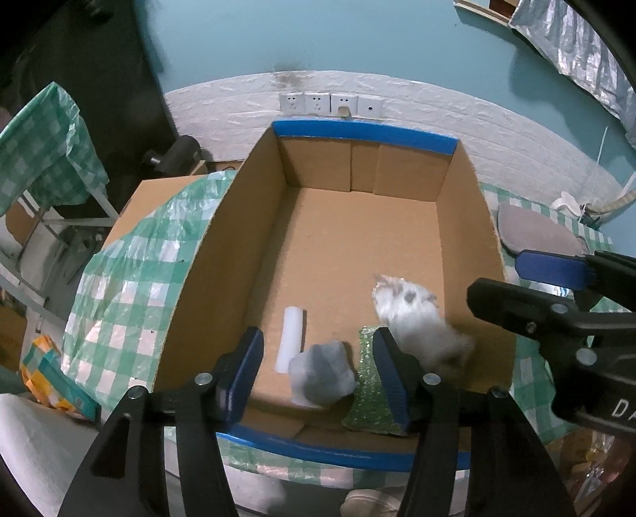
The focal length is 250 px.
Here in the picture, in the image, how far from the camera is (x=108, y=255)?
280mm

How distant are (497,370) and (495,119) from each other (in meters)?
0.816

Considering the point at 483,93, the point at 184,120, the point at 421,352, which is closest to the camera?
the point at 421,352

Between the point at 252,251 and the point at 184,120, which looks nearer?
the point at 252,251

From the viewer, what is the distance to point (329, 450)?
10.7cm

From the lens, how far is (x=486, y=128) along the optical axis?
55.6 cm

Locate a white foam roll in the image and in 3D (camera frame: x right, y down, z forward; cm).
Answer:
(291, 339), at (-2.3, 6.8, 22.4)

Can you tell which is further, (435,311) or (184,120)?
(184,120)

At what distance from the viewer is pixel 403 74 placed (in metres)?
0.509

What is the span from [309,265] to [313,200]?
10.1cm

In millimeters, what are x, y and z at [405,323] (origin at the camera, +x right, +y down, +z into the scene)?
(73, 46, 186)

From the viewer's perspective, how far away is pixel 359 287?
0.260 metres

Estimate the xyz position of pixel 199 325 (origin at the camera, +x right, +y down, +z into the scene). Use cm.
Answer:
(-9.2, 4.5, 17.3)

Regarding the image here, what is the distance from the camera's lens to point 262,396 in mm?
210

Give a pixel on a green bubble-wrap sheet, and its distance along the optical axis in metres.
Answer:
[368,393], 0.195 metres

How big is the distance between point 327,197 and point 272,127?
0.121 metres

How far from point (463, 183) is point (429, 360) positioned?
0.584 feet

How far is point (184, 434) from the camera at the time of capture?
47 mm

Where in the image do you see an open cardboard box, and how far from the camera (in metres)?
(207, 255), 0.178 metres

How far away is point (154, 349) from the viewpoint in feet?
0.793

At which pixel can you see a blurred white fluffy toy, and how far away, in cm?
(414,319), 18.4 cm
